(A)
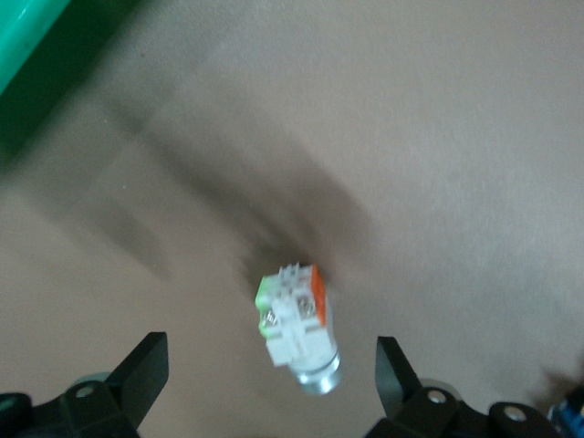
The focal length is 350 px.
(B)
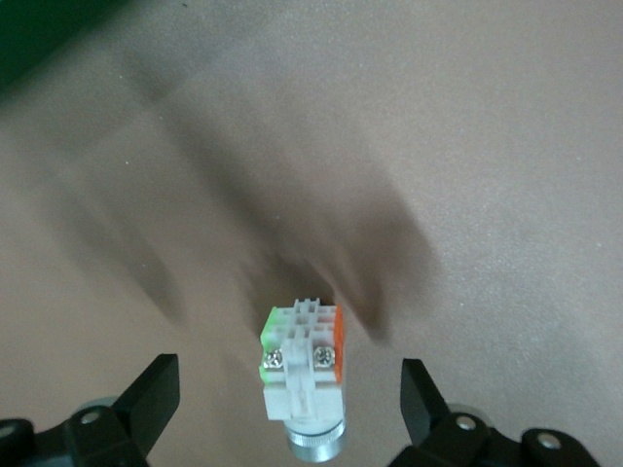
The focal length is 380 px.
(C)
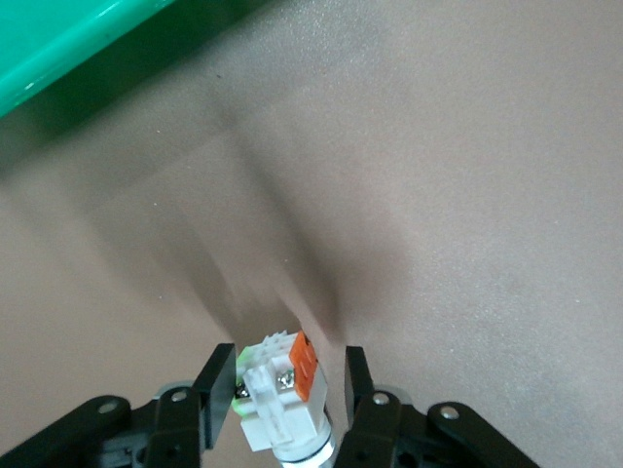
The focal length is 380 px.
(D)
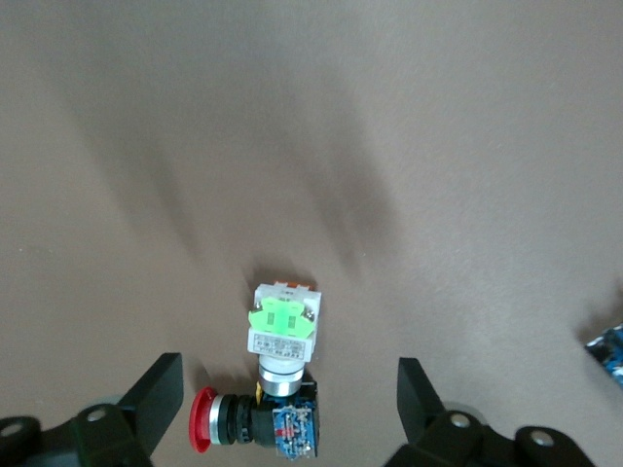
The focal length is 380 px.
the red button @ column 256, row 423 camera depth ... 23 cm
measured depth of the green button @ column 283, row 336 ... 21 cm
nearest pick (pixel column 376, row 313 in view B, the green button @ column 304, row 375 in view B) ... the green button @ column 304, row 375 in view B
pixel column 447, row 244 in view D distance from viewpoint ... 21 cm
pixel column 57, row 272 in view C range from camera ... 19 cm
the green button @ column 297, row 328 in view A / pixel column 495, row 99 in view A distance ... 14 cm
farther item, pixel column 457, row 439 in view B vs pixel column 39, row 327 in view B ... pixel column 39, row 327 in view B
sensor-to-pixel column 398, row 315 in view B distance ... 17 cm
